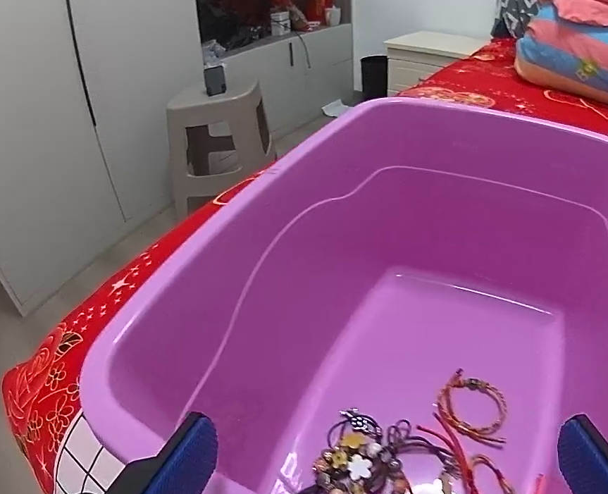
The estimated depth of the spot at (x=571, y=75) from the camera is 0.92 m.
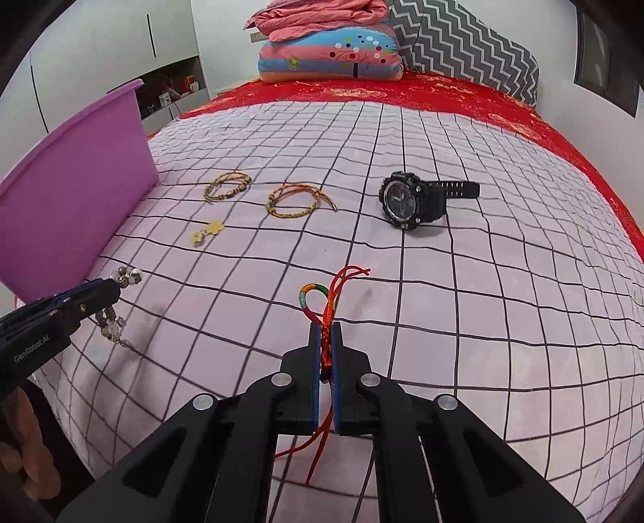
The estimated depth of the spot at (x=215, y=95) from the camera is 1.74 m.
